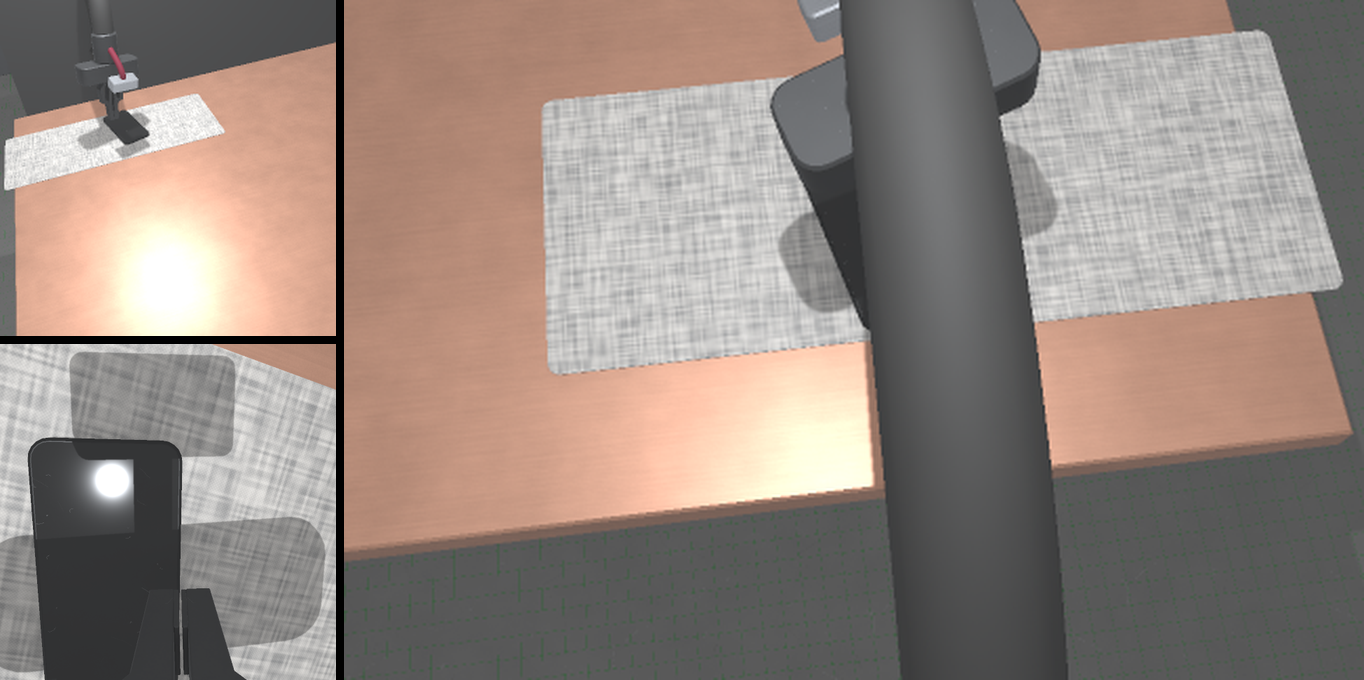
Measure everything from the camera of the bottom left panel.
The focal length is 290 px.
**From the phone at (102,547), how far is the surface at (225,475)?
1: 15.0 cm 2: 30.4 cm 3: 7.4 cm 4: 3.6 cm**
3

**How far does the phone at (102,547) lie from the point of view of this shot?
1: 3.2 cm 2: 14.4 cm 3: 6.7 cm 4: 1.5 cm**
2

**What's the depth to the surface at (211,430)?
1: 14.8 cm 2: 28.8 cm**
1

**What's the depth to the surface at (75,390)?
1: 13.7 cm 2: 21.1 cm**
1

